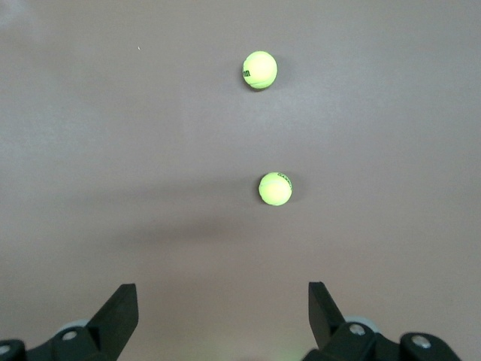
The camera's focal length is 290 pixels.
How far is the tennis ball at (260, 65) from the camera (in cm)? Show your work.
True size ≈ 6.6 cm
Endpoints: (260, 51), (260, 88)
Size in the image = 88 − 51 = 37 px
Distance from the camera = focal length × true size ÷ size in the image = 290 × 6.6 ÷ 37 = 51.7 cm
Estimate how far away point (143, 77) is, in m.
0.603
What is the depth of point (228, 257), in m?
0.662
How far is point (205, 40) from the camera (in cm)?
58.8
